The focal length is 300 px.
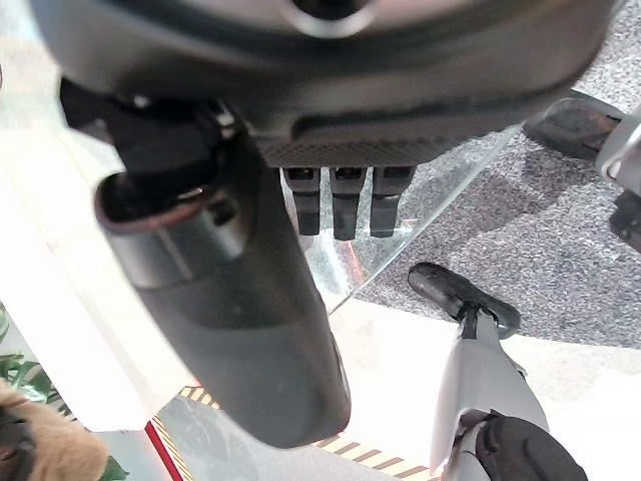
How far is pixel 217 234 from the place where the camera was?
6.0 centimetres

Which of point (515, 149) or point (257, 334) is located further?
point (515, 149)

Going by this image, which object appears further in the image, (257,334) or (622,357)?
(622,357)

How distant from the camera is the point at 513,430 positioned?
9.75 inches

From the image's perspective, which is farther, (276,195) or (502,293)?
(502,293)

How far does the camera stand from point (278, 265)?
72 millimetres

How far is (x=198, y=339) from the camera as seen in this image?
71mm

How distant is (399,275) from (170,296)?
633 millimetres

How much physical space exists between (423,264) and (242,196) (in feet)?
2.010

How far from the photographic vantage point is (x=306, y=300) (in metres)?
0.083

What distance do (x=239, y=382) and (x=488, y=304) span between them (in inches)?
24.14

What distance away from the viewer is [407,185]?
0.442ft

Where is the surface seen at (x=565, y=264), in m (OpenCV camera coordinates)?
(0.432, 0.022, 0.525)

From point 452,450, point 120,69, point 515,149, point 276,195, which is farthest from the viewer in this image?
point 515,149

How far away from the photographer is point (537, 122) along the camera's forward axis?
46.9 cm

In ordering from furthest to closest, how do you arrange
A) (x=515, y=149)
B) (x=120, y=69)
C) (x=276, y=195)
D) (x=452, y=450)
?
(x=515, y=149) > (x=452, y=450) > (x=276, y=195) > (x=120, y=69)

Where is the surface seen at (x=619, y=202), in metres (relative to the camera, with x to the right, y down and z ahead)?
(0.468, -0.075, 0.462)

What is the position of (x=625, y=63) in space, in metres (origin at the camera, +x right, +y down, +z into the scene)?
(0.451, -0.274, 0.428)

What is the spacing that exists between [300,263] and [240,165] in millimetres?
30

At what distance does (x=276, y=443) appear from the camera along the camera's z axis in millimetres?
98

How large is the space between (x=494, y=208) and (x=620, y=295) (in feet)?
0.824

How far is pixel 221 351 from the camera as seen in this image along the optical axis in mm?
74

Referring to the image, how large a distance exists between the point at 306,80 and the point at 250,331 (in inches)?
2.15
